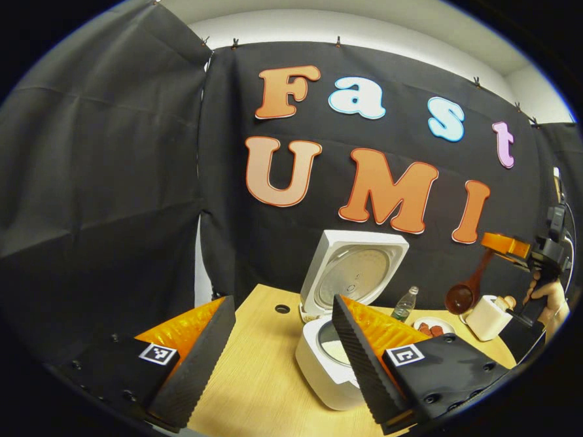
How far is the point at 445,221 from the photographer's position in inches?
27.05

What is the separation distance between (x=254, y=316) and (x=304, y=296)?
0.331m

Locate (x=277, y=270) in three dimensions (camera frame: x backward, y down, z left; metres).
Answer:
(-0.937, 0.273, 0.062)

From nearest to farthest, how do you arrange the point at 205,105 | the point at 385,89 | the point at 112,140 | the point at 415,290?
1. the point at 112,140
2. the point at 415,290
3. the point at 385,89
4. the point at 205,105

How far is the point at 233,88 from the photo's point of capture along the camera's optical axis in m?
0.788

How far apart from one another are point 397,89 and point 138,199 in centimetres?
108.5

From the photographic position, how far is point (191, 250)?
2.972 feet

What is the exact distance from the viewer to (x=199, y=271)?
100.4 cm

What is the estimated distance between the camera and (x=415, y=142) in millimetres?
661

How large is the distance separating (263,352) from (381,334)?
0.536 metres

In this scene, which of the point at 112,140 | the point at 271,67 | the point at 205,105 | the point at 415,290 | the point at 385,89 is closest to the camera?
the point at 112,140

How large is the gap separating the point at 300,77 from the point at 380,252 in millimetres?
832

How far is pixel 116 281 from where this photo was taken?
45.7cm

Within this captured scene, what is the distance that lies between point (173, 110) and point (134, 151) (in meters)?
0.282

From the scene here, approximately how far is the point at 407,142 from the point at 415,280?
651 millimetres

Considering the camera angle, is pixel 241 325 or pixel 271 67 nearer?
pixel 241 325

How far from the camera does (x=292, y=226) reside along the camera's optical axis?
858mm

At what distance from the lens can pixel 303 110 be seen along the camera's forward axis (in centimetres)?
73.5

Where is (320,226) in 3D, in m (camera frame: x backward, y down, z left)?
(-0.820, 0.034, -0.114)

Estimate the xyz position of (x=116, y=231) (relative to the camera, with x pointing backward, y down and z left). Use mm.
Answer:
(-457, 46, 514)

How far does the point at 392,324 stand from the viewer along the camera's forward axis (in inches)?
3.78

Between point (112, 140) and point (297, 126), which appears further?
point (297, 126)
